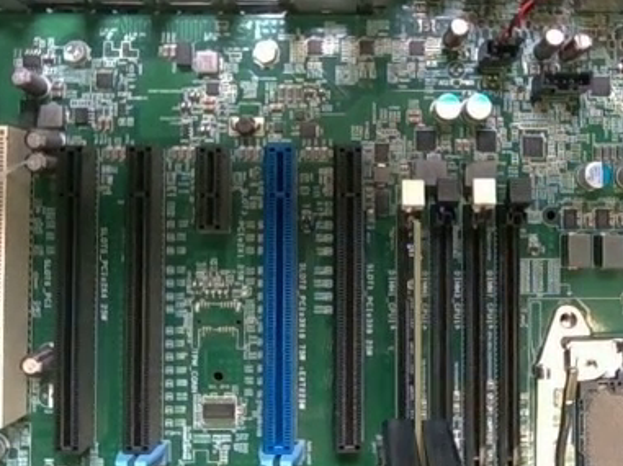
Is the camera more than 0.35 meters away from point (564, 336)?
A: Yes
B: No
B
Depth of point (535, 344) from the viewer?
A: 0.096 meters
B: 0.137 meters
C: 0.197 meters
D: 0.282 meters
C
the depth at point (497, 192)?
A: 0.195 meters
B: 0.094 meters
A
